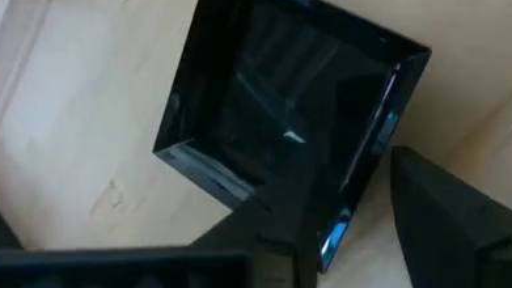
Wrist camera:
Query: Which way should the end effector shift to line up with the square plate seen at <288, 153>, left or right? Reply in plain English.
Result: The square plate seen at <288, 153> is positioned to the gripper's left.
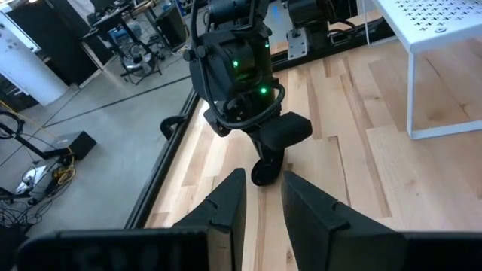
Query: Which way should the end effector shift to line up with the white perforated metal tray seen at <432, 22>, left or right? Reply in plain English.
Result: The white perforated metal tray seen at <432, 22> is positioned to the gripper's right.
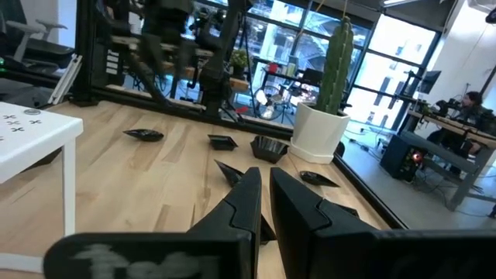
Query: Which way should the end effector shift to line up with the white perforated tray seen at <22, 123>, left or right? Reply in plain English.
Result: The white perforated tray seen at <22, 123> is positioned to the gripper's left.
